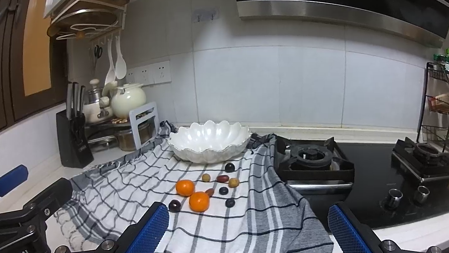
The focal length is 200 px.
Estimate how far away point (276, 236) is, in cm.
31.7
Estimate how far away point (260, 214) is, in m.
0.37
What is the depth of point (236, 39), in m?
0.66
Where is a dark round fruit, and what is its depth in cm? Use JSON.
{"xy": [174, 206], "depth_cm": 38.4}
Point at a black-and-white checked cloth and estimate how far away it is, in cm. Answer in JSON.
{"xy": [267, 245], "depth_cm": 30.1}
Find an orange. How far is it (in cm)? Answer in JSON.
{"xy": [198, 200], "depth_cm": 38.9}
